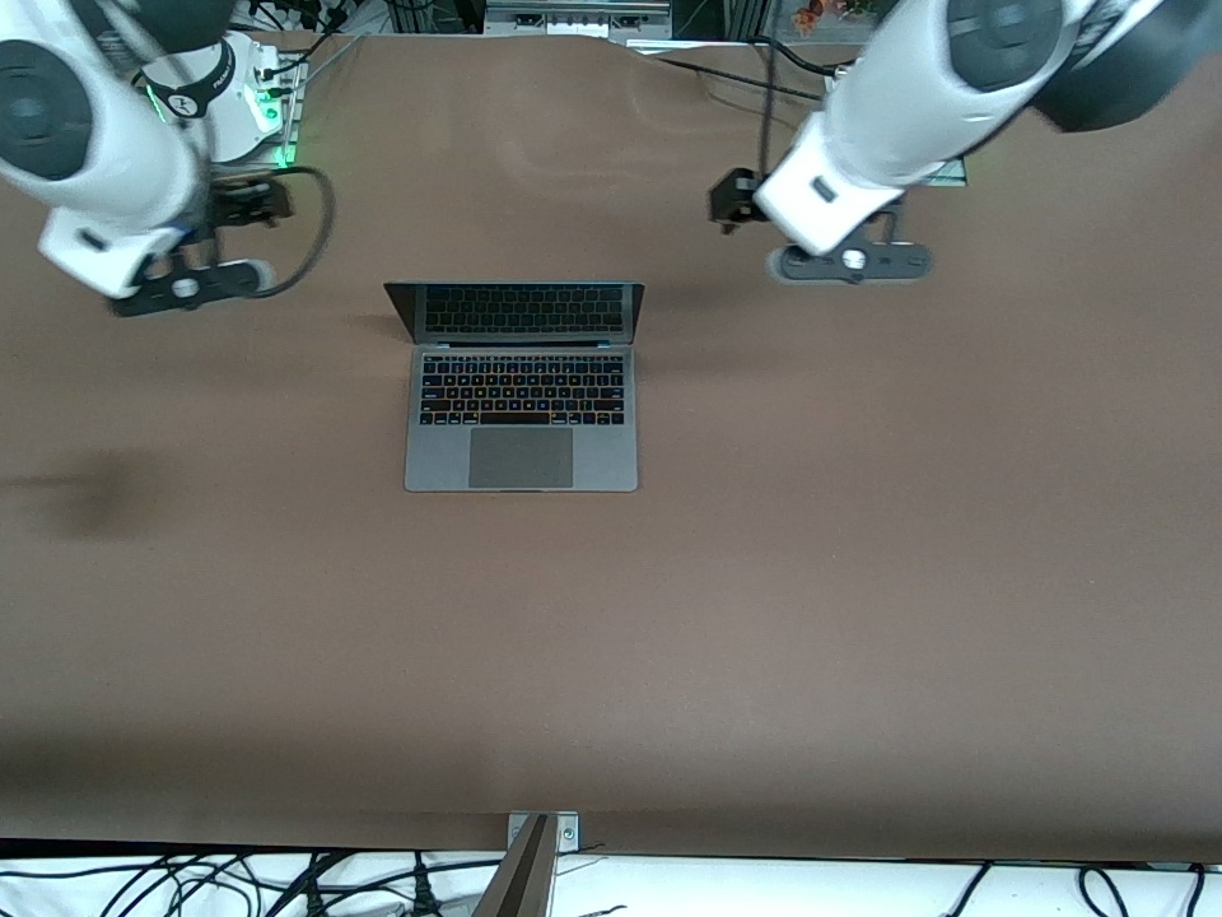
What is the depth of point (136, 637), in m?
1.030
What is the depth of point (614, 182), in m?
1.234
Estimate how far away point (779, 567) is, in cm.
106.2
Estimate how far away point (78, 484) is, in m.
1.095
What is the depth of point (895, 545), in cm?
106.8
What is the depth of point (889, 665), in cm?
101.6
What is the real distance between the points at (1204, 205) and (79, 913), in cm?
177.8
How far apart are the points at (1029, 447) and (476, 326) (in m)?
0.767
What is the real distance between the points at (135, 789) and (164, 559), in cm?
27.3
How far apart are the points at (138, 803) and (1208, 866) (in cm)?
124.2
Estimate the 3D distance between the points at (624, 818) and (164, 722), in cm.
55.9
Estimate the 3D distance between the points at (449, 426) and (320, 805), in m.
0.490
